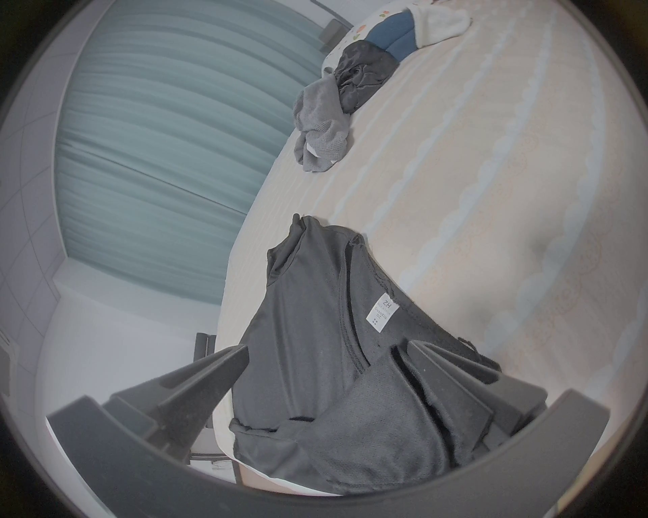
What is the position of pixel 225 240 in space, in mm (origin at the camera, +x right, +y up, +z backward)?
(-1003, 188, -1644)

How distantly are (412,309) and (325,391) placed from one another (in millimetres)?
133

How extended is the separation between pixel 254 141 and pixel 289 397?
4.961ft

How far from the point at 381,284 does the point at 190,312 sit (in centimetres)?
275.9

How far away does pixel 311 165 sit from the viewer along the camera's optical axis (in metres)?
0.344

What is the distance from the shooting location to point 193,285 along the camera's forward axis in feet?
6.380

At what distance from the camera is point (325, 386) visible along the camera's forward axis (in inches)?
6.65

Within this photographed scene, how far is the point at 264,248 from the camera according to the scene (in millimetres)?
535

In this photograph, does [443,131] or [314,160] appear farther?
[314,160]

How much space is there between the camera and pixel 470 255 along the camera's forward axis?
10.4cm

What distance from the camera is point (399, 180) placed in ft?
0.581

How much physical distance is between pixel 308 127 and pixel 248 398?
0.592 meters

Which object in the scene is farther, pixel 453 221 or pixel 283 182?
pixel 283 182

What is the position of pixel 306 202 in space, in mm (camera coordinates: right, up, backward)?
(-36, 121, -364)

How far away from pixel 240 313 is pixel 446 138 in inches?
26.48

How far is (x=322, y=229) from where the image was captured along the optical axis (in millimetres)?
249

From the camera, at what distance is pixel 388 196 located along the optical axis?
0.605 feet

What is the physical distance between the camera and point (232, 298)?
2.494 feet

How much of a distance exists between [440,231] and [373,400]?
0.475 feet

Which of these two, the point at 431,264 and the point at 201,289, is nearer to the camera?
the point at 431,264

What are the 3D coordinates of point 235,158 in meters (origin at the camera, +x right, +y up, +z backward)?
(-0.693, 0.790, -1.169)

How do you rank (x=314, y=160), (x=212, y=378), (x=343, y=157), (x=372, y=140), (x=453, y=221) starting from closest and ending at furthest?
(x=212, y=378)
(x=453, y=221)
(x=372, y=140)
(x=343, y=157)
(x=314, y=160)

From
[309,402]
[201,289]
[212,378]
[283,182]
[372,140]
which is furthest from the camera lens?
[201,289]
